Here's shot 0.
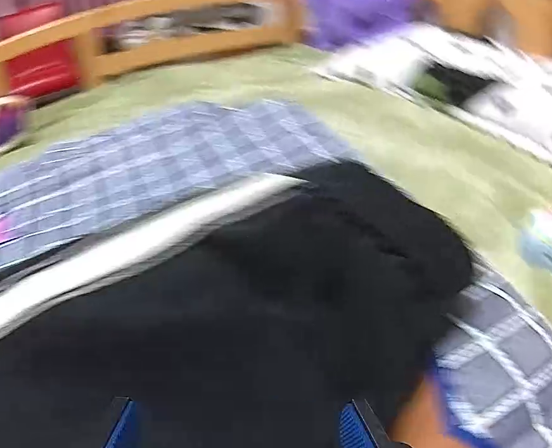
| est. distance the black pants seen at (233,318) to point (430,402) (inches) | 4 |
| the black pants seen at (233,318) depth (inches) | 8 |
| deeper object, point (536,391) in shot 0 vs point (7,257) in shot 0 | point (7,257) in shot 0 |
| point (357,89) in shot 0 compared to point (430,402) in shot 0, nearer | point (430,402) in shot 0 |
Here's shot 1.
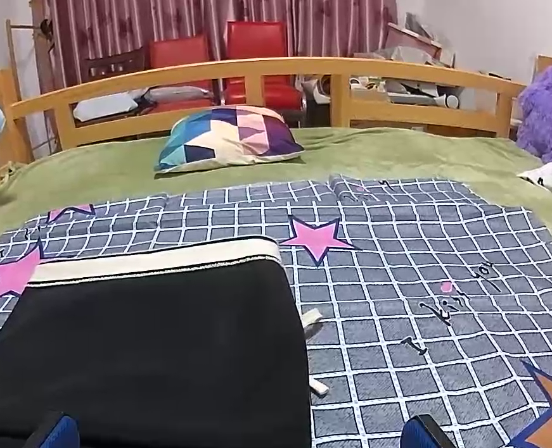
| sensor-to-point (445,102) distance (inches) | 83 |
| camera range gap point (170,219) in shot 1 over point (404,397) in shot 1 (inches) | 12 |
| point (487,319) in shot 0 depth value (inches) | 8 |
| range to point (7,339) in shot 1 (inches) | 13 |
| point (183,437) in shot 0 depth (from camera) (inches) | 6 |
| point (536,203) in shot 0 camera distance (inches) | 14 |
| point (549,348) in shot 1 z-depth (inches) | 14 |
